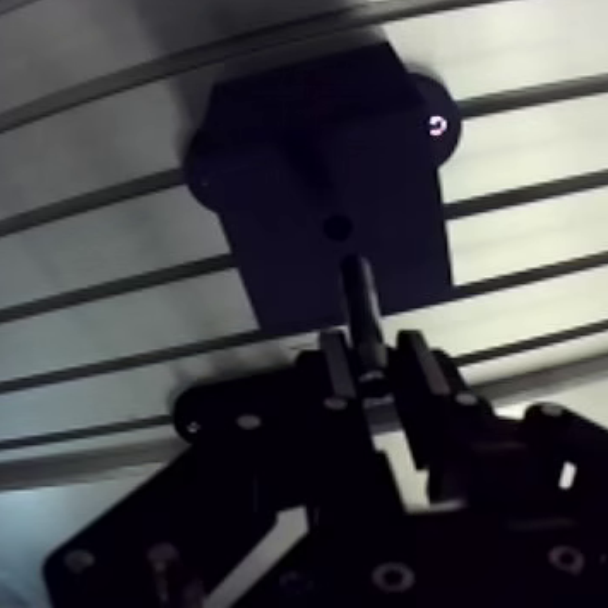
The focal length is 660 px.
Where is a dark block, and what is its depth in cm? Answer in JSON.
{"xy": [329, 178], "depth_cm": 20.7}
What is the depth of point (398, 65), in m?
0.22
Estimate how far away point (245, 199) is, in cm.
21.1
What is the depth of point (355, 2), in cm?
23.5
